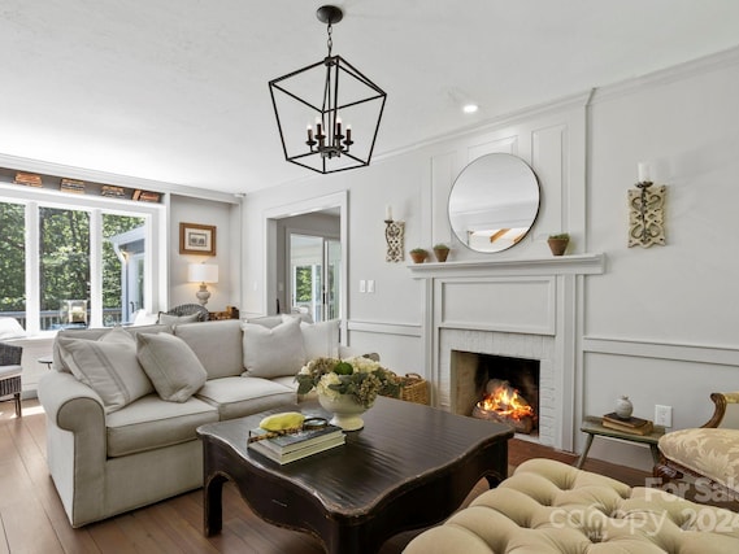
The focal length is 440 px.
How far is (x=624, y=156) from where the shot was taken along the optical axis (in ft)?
9.04

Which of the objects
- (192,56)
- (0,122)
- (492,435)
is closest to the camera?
(492,435)

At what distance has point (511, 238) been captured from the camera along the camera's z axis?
10.7 feet

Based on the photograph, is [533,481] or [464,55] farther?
[464,55]

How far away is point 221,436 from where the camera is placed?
75.0 inches

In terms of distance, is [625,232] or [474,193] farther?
[474,193]

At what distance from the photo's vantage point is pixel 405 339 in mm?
3948

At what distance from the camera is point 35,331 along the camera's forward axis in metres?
4.55

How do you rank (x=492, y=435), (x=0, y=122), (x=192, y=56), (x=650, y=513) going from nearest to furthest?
1. (x=650, y=513)
2. (x=492, y=435)
3. (x=192, y=56)
4. (x=0, y=122)

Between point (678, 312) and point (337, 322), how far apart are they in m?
2.43

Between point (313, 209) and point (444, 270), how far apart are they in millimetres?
1998

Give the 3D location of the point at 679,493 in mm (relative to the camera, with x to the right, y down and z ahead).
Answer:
(1421, 993, 2016)

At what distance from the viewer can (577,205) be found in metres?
2.93

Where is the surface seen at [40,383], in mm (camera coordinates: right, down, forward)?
(-1814, 588, 2384)

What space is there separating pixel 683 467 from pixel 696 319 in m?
0.94

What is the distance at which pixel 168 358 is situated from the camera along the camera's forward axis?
8.48 ft

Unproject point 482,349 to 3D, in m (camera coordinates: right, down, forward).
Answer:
(0.88, 0.57, 3.41)

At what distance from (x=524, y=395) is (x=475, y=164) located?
1910mm

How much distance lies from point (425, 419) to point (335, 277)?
195 inches

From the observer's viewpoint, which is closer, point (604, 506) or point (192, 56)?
point (604, 506)

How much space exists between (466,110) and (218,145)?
2195mm

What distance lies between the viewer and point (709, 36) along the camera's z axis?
7.43ft

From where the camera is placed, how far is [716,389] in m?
2.43
